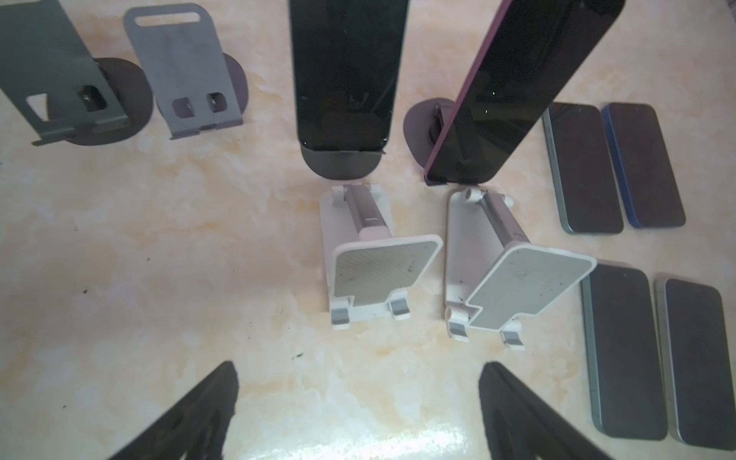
Q: Can you tell me whether the dark round phone stand at (420, 115) or the purple-edged phone is farther from the gripper's fingertips?
A: the dark round phone stand
Q: which is closer to the gripper's fingertips, the white phone stand at (377, 264) or the grey stand at (335, 165)? give the object's name.
A: the white phone stand
